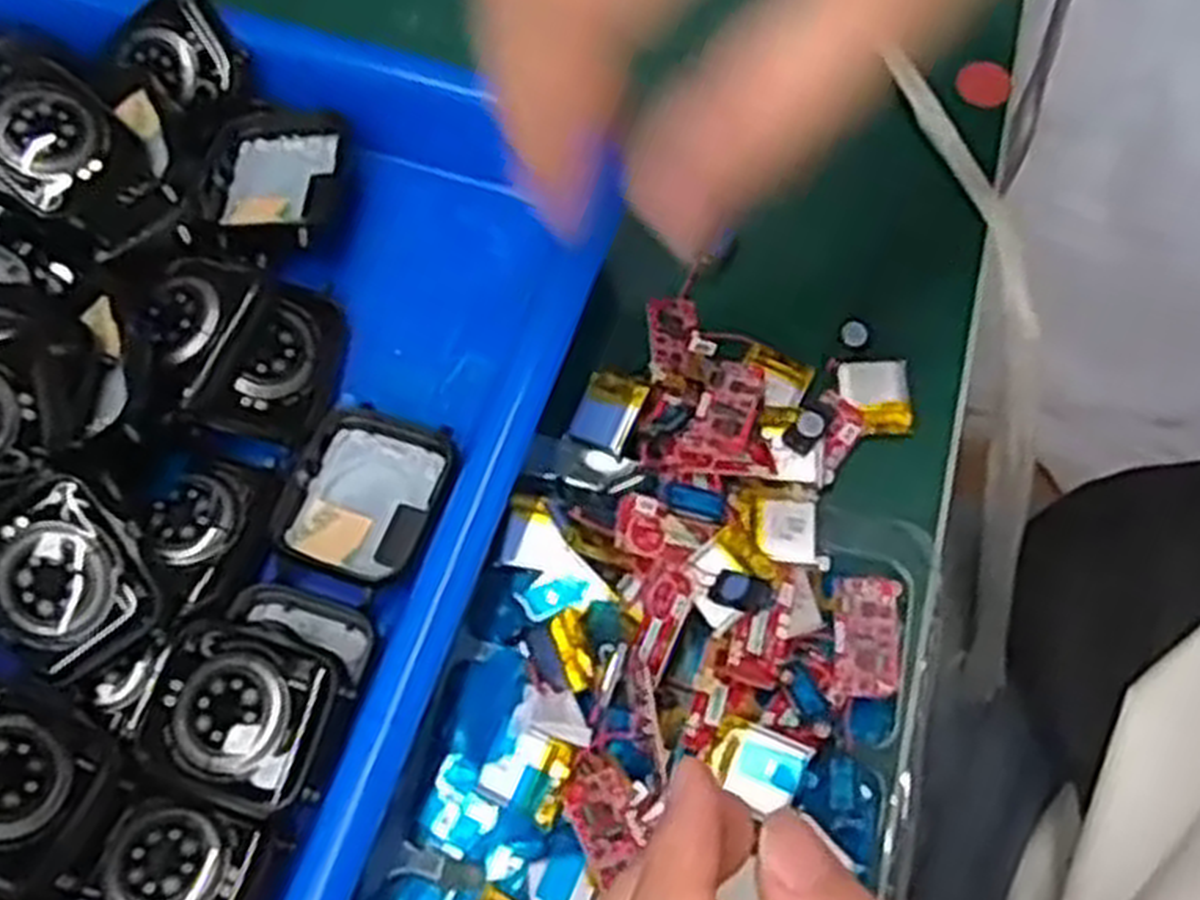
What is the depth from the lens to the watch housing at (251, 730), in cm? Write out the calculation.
Opposite edges: (153, 682), (326, 748)
True size parallel to the image plane ≈ 4.0 cm
Size in pixels = √((326 - 153)² + (748 - 682)²) = 185 px
Focal length ≈ 1170 px
Depth = focal length · true size / size in pixels = 1170 · 4.0 / 185 = 25.3 cm
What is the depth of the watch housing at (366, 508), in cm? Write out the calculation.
Opposite edges: (397, 420), (332, 575)
True size parallel to the image plane ≈ 4.1 cm
Size in pixels = √((397 - 332)² + (575 - 420)²) = 168 px
Depth = focal length · true size / size in pixels = 1170 · 4.1 / 168 = 28.6 cm
